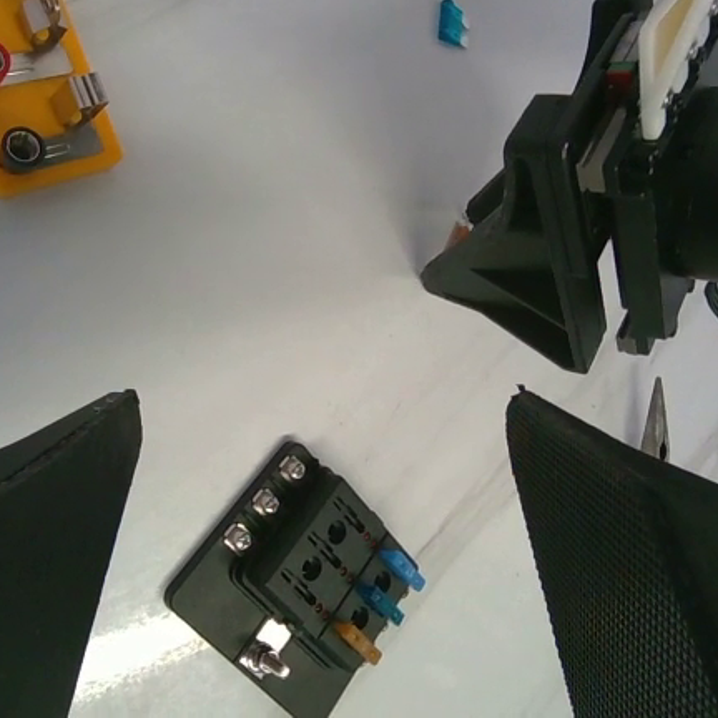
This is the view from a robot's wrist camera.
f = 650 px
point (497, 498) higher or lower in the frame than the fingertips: lower
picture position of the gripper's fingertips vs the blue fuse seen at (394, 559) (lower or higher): higher
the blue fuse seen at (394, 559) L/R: right
